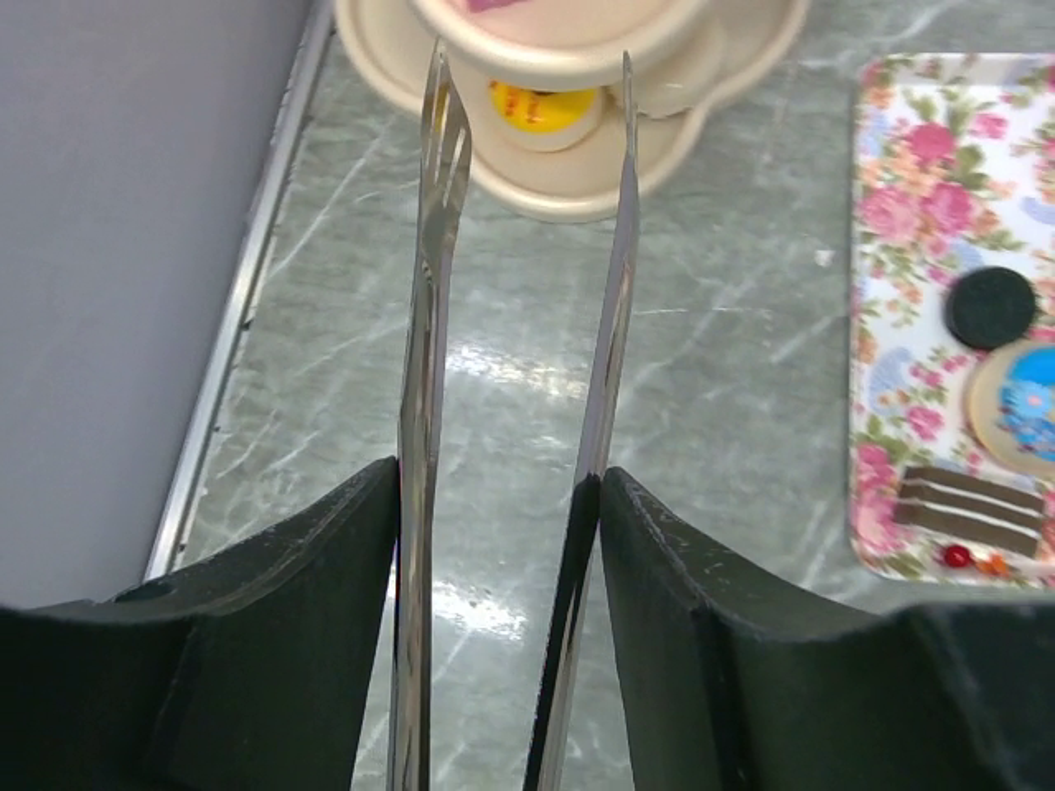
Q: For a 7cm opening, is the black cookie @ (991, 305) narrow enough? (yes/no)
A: Yes.
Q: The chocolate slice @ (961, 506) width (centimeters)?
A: Approximately 3.2cm.
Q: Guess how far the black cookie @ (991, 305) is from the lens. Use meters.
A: Approximately 0.350m.
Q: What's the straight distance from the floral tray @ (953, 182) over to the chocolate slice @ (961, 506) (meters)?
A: Approximately 0.187m.
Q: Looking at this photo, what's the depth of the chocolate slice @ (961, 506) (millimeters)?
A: Approximately 331mm.
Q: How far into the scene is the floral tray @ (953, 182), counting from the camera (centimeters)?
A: Approximately 37.1cm.
